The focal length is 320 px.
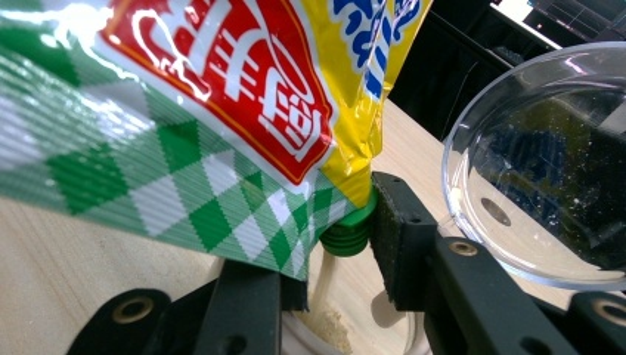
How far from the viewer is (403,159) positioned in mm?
419

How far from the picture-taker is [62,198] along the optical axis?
35 mm

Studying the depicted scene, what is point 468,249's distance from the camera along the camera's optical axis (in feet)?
0.24

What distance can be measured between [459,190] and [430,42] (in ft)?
6.42

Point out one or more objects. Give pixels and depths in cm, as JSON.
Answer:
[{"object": "green ribbed cap", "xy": [347, 234], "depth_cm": 9.3}]

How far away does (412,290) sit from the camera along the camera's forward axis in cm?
8.1

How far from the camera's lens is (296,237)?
70 millimetres

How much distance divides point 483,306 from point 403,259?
0.02 metres

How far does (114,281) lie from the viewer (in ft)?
0.51

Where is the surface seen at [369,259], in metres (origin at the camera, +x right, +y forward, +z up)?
(0.045, 0.252, -0.065)

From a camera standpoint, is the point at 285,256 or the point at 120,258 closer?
the point at 285,256

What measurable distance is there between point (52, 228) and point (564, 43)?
1800 millimetres

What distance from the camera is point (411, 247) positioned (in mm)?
77

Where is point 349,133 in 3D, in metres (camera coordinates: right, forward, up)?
(0.009, 0.076, 0.010)

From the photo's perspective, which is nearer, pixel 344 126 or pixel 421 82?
pixel 344 126

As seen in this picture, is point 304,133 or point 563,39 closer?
point 304,133

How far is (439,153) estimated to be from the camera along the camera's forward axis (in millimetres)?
500

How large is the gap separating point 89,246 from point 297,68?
15.6 centimetres
